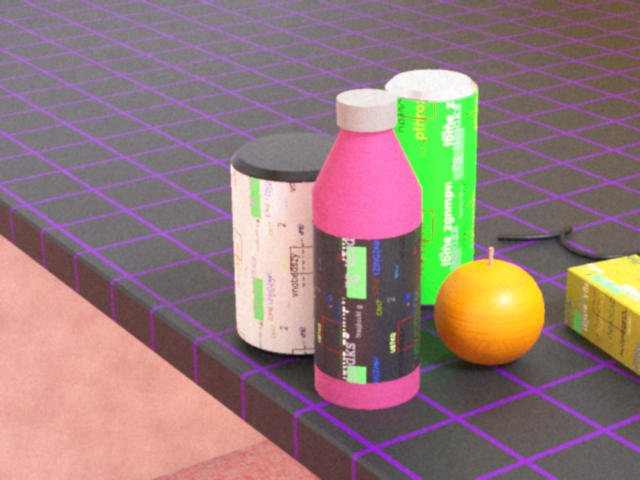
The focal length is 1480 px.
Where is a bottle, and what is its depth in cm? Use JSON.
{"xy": [367, 260], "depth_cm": 73.7}
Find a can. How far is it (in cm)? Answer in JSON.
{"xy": [440, 166], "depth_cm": 84.4}
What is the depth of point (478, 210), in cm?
103.2
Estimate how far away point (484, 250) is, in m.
0.965
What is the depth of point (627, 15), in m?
1.553
